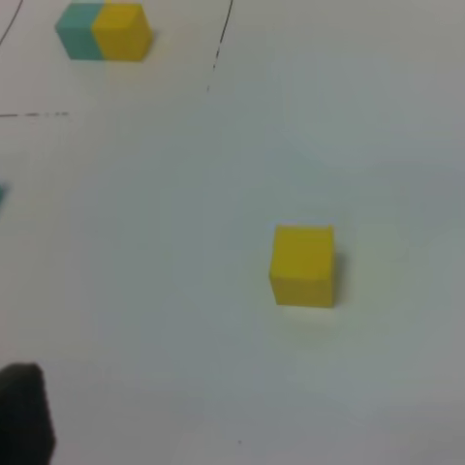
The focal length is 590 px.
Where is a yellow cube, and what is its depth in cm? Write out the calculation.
Pixel: (301, 273)
Opposite edges: (301, 305), (303, 227)
Apparent span = sqrt((303 - 301)^2 + (305 - 227)^2) = 78 px
Physical span ≈ 5.3 cm
Depth = focal length * physical span / apparent span = 590 * 5.3 / 78 = 40.1 cm
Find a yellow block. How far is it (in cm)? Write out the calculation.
Pixel: (121, 29)
Opposite edges: (92, 32), (151, 32)
Apparent span = 151 - 92 = 59 px
Physical span ≈ 5.7 cm
Depth = focal length * physical span / apparent span = 590 * 5.7 / 59 = 57.0 cm
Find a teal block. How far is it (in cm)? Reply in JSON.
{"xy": [74, 28], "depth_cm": 55.2}
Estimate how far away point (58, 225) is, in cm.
47.2
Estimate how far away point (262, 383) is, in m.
0.375
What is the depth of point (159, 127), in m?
0.522
